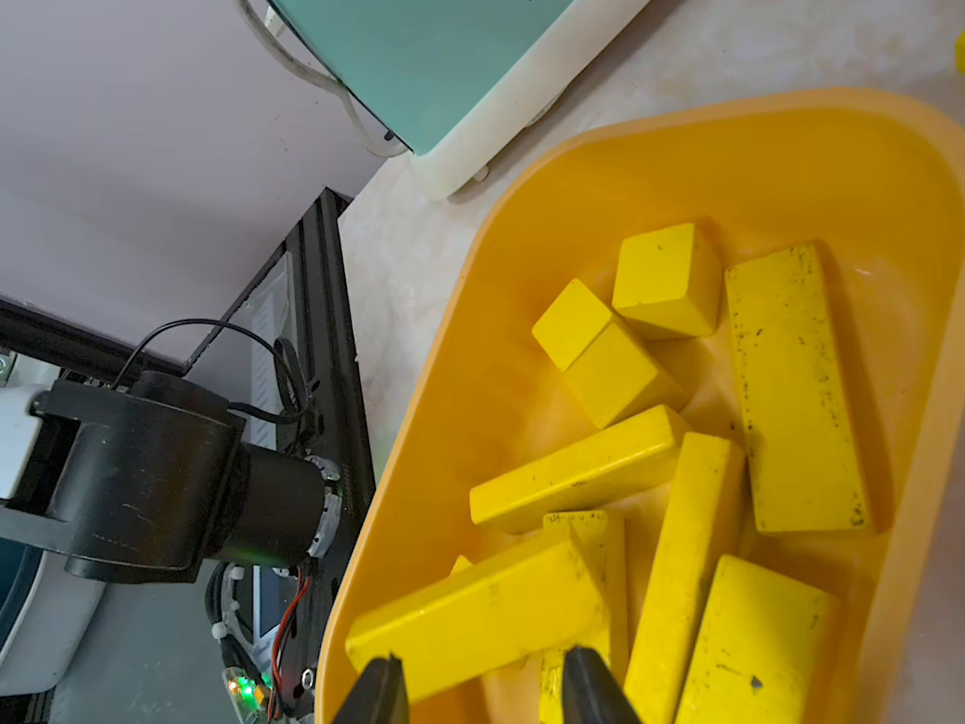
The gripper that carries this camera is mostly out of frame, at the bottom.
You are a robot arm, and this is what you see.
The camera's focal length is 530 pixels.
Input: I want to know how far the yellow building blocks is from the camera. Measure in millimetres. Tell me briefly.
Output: About 171 mm from the camera.
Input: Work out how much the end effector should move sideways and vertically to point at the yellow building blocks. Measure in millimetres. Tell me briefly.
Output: Adjust 99 mm right and 10 mm up.
